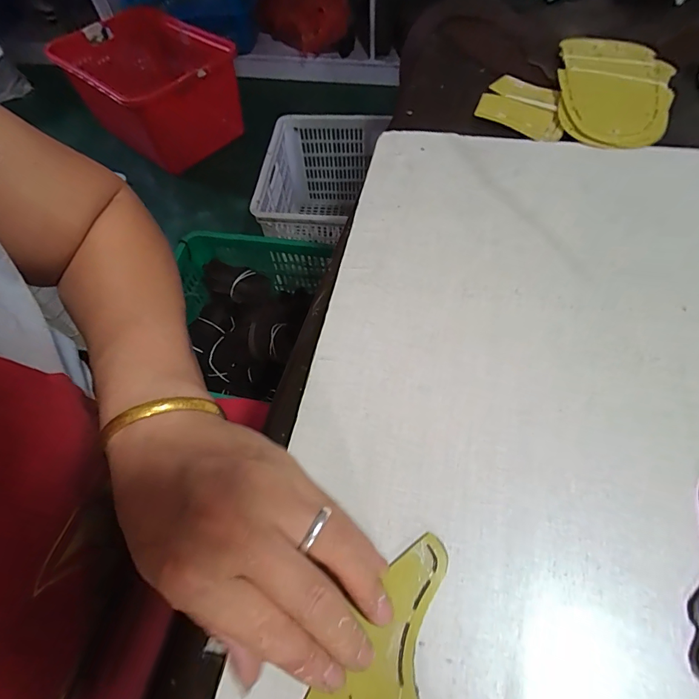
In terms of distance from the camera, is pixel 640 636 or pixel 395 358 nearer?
pixel 640 636

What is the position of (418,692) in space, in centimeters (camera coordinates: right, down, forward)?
(3.0, 15.0, 18.2)

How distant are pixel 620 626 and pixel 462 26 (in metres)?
0.615

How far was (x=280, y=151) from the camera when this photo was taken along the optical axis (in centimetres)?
125.2

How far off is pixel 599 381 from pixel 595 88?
0.315 meters

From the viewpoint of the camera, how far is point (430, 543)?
211 mm

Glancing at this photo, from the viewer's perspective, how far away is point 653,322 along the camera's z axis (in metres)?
0.277

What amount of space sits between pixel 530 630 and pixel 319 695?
0.101 metres

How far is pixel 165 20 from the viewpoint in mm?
1551

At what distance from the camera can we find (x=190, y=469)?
181 mm

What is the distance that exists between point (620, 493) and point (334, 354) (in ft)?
0.586

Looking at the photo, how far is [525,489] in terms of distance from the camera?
0.742 feet

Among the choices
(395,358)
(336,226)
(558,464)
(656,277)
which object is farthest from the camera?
(336,226)

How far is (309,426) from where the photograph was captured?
0.252 metres

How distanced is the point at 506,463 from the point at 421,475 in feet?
0.160

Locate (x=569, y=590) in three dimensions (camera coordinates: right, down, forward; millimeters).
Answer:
(106, 116, 201)

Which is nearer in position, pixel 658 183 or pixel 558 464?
pixel 558 464

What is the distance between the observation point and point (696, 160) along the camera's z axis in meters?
0.359

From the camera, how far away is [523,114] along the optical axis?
0.400 meters

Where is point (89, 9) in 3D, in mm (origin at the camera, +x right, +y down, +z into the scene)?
(-1163, -1524, 1862)

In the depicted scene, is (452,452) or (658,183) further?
(658,183)

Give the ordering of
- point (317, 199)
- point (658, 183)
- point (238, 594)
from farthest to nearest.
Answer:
point (317, 199) > point (658, 183) > point (238, 594)

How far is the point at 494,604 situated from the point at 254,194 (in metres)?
1.030
